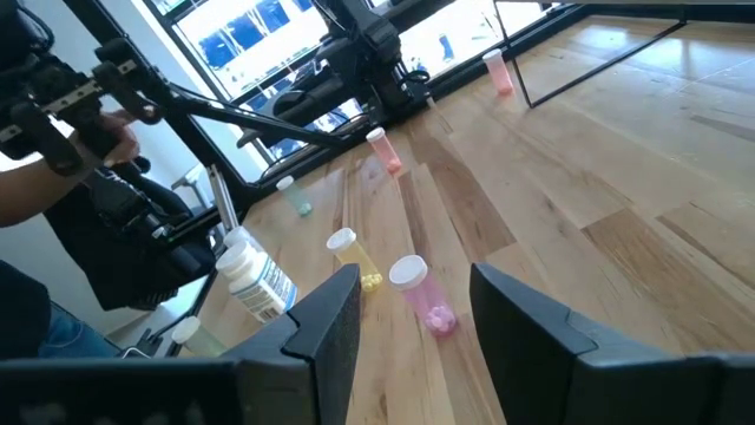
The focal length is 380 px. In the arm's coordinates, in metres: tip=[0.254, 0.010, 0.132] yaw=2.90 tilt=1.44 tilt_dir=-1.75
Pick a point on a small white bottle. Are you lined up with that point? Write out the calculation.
Small white bottle: pixel (263, 288)
Going straight down, the gripper lands: below the picture
Error right in the picture ≈ -0.197 m
Error up in the picture ≈ 0.205 m
Picture right, in the arm's axes = (cos(yaw), sin(yaw)) = (cos(2.90), sin(2.90)) = (-0.971, 0.239)
Picture up, in the arm's axes = (-sin(yaw), cos(yaw)) = (-0.239, -0.971)
Move = error right × picture right + error up × picture up = -0.197 × (-0.971, 0.239) + 0.205 × (-0.239, -0.971) = (0.142, -0.246) m
New position = tip + move = (0.254, 0.010) + (0.142, -0.246) = (0.396, -0.236) m
Distance to move = √(0.142² + (-0.246)²) = 0.284 m
Lined up (within 0.02 m)? 0.284 ≥ 0.02, so no
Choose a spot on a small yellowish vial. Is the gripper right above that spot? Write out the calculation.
Small yellowish vial: pixel (345, 247)
Going straight down, the gripper lands: below the picture
Error right in the picture ≈ -0.097 m
Error up in the picture ≈ 0.192 m
Picture right, in the arm's axes = (cos(yaw), sin(yaw)) = (cos(2.90), sin(2.90)) = (-0.971, 0.239)
Picture up, in the arm's axes = (-sin(yaw), cos(yaw)) = (-0.239, -0.971)
Move = error right × picture right + error up × picture up = -0.097 × (-0.971, 0.239) + 0.192 × (-0.239, -0.971) = (0.048, -0.210) m
New position = tip + move = (0.254, 0.010) + (0.048, -0.210) = (0.302, -0.200) m
Distance to move = √(0.048² + (-0.210)²) = 0.215 m
Lined up (within 0.02 m)? 0.215 ≥ 0.02, so no
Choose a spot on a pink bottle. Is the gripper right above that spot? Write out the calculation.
Pink bottle: pixel (413, 281)
Going straight down, the gripper lands: below the picture
Error right in the picture ≈ -0.037 m
Error up in the picture ≈ 0.112 m
Picture right, in the arm's axes = (cos(yaw), sin(yaw)) = (cos(2.90), sin(2.90)) = (-0.971, 0.239)
Picture up, in the arm's axes = (-sin(yaw), cos(yaw)) = (-0.239, -0.971)
Move = error right × picture right + error up × picture up = -0.037 × (-0.971, 0.239) + 0.112 × (-0.239, -0.971) = (0.009, -0.118) m
New position = tip + move = (0.254, 0.010) + (0.009, -0.118) = (0.263, -0.108) m
Distance to move = √(0.009² + (-0.118)²) = 0.118 m
Lined up (within 0.02 m)? 0.118 ≥ 0.02, so no
